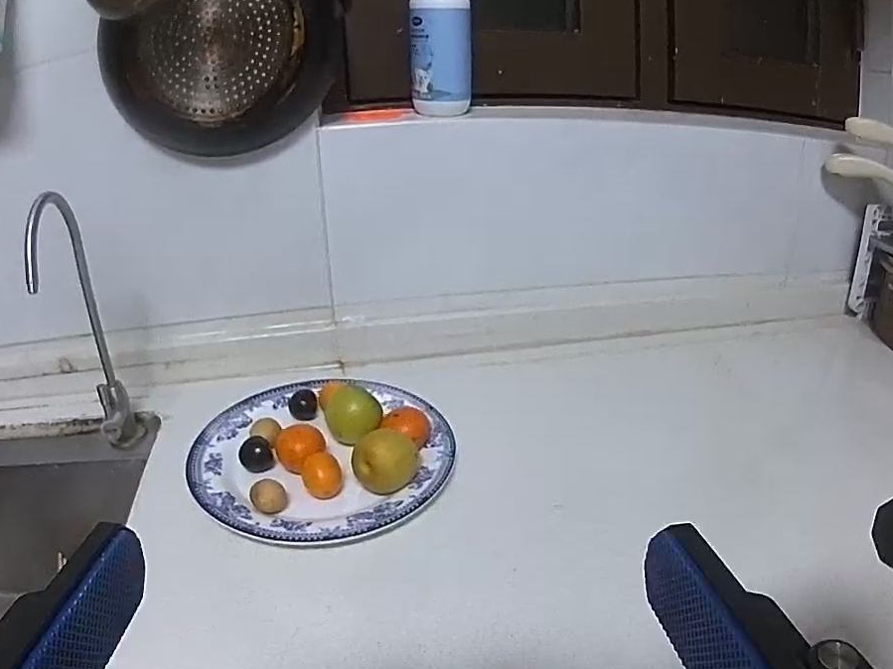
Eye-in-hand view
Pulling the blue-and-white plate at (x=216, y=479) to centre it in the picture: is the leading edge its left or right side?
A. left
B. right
B.
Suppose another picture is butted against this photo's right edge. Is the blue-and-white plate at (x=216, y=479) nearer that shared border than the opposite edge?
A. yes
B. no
B.
